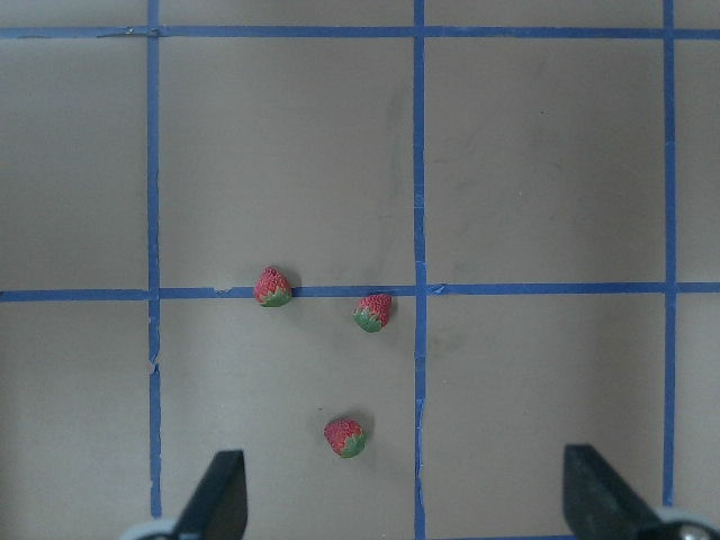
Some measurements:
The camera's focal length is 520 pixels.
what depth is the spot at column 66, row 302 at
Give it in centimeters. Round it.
47
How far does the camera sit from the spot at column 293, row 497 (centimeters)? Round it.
48
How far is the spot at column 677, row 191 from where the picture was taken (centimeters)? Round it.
49
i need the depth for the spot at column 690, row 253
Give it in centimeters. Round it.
49
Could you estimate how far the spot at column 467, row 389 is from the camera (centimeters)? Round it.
49
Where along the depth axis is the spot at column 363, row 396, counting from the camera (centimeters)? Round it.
48
